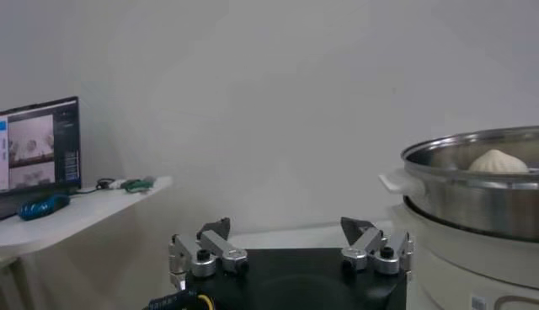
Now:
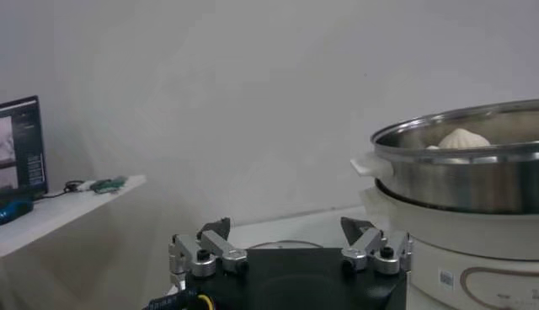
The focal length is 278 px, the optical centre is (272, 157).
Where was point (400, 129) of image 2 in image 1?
[431, 146]
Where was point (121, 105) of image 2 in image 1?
[153, 109]
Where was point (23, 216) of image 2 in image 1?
[61, 209]
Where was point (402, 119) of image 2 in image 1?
[434, 136]
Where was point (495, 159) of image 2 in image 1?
[536, 186]
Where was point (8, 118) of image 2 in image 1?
[50, 116]
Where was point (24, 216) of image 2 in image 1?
[61, 209]
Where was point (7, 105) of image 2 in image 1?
[49, 104]
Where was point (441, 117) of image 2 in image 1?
[475, 136]
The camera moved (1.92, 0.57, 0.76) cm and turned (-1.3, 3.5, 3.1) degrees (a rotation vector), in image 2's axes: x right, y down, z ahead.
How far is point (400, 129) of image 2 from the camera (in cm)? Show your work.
In image 1: (431, 146)
Lens distortion: small
Without the rotation = (431, 146) rotated by (1.3, -3.5, -3.1) degrees = (408, 132)
Parallax in x = 408 - 400 = 8 px, too small to triangulate
Estimated depth ≈ 50.7 cm
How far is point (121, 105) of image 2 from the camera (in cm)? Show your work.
In image 1: (153, 109)
Lens distortion: small
Without the rotation = (153, 109) rotated by (1.3, -3.5, -3.1) degrees = (129, 108)
Parallax in x = 129 - 121 = 8 px, too small to triangulate
Estimated depth ≈ 73.4 cm
